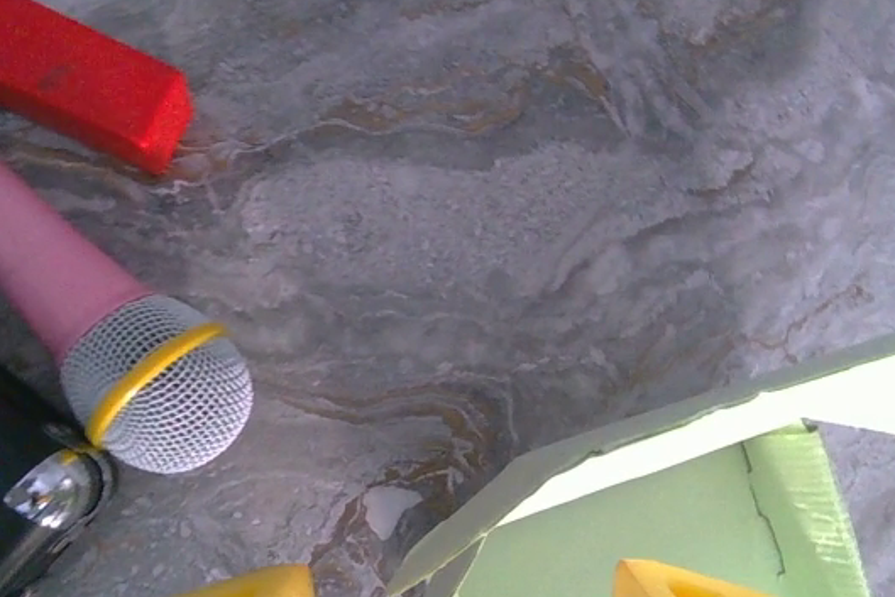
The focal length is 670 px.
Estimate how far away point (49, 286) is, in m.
0.197
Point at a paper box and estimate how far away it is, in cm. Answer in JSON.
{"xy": [711, 484], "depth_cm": 28.0}
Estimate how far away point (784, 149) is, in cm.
31.0
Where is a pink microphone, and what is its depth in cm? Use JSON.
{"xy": [156, 379], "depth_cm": 18.9}
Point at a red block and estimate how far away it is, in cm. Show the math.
Pixel: (43, 63)
Edges: (55, 129), (101, 32)
Apparent size = sqrt((101 - 55)^2 + (129 - 32)^2) = 107 px
Real size: about 3.6 cm
Distance from the camera = focal length * real size / apparent size = 670 * 3.6 / 107 = 22.5 cm
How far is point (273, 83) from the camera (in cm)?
25.5
